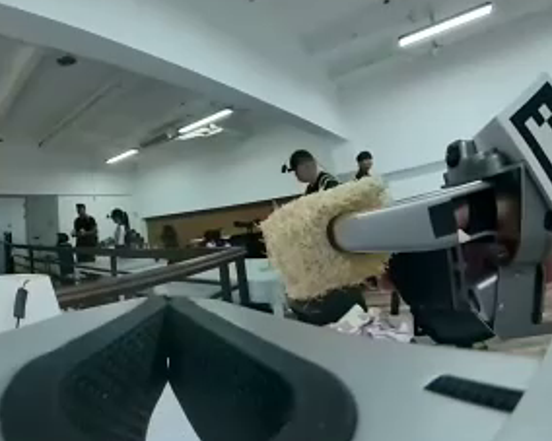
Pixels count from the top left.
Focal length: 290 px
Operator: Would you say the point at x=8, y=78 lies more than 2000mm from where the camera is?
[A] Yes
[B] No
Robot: A
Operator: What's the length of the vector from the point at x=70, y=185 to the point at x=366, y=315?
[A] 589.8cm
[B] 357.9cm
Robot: A
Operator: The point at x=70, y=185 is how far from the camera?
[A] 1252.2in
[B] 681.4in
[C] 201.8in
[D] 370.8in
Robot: C
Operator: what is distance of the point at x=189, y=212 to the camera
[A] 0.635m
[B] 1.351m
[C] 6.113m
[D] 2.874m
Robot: C
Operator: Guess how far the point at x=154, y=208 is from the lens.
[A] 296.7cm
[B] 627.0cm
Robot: B
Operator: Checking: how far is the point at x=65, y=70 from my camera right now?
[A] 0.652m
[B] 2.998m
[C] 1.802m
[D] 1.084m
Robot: B
